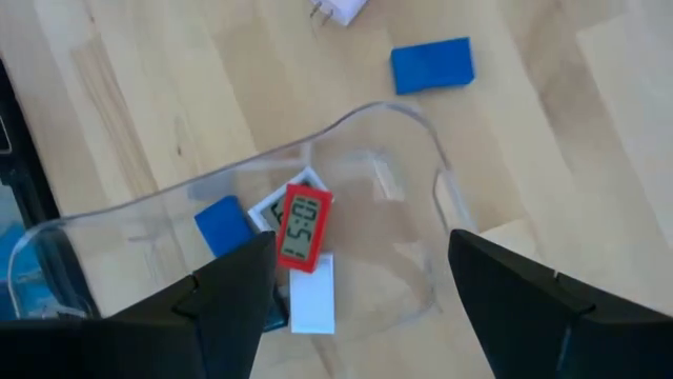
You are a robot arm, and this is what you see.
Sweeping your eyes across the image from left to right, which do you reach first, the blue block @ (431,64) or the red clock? The red clock.
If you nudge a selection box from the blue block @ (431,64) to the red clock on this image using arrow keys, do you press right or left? Left.
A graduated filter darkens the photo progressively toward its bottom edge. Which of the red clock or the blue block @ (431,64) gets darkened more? The red clock.
